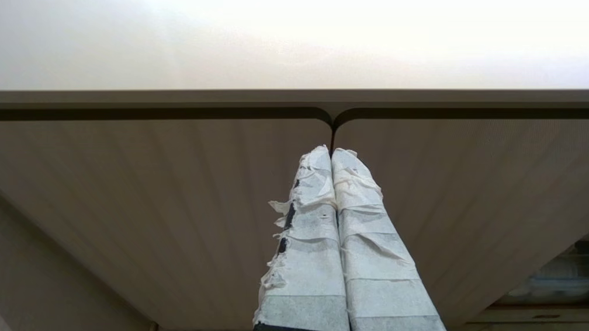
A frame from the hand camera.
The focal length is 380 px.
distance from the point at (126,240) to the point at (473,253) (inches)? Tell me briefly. Going straight from the point at (126,240) to the point at (473,253) covers 22.7 in.
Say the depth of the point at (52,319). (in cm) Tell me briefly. The estimated depth of the point at (52,319) from the camera is 66.3 cm.
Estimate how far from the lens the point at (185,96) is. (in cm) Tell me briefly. The point at (185,96) appears at a camera distance of 35.8 cm.
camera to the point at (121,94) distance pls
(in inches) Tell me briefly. From the lens, the point at (121,94) is about 14.1 in away.
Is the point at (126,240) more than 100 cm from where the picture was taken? No.
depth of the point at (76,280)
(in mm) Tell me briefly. From where the picture was taken, the point at (76,280) is about 729 mm away.
